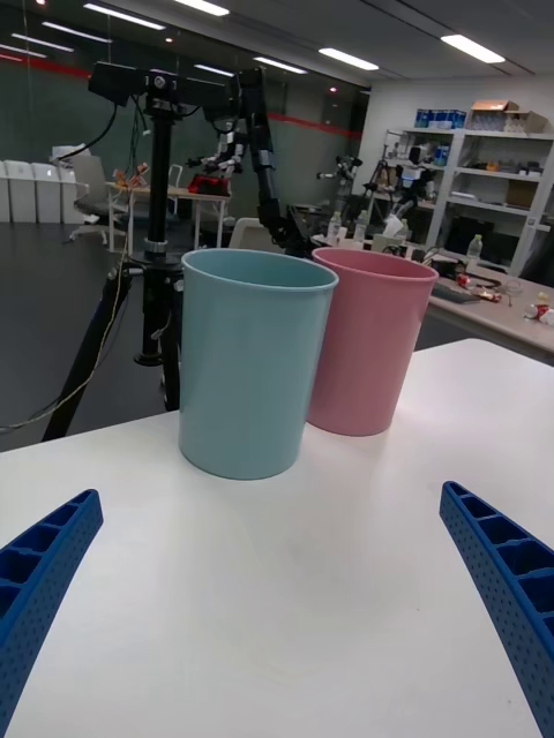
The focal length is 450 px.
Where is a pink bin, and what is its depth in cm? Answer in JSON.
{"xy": [367, 340], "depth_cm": 54.9}
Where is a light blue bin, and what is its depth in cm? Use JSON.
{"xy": [253, 363], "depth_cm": 43.4}
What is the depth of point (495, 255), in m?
6.859
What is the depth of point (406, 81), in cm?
723.7
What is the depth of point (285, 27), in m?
5.897
